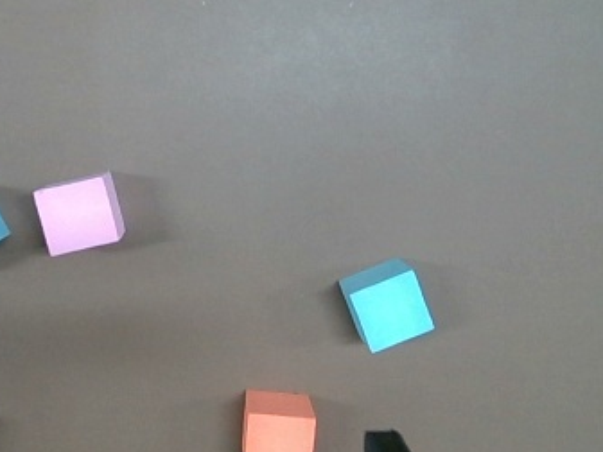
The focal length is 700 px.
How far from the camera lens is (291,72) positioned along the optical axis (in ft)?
2.134

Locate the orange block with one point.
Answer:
(279,434)

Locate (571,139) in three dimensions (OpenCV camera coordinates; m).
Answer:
(0.254, -0.084, 0.694)

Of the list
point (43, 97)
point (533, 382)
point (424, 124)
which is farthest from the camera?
point (533, 382)

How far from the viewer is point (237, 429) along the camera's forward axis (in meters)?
0.699

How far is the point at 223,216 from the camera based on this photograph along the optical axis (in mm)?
664

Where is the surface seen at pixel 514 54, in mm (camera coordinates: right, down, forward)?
(197, -162, 674)

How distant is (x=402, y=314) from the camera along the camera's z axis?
2.091ft

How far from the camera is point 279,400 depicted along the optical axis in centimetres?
67.9

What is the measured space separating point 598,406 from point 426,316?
23.1cm

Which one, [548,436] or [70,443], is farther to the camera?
[548,436]

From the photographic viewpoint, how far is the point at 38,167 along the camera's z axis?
0.635 m

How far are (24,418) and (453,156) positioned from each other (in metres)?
0.492

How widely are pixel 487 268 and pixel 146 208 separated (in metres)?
0.334

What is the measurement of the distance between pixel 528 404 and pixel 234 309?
0.308m

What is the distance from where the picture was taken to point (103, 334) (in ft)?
2.190

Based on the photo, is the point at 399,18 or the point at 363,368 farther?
the point at 363,368

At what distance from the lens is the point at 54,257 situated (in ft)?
2.131
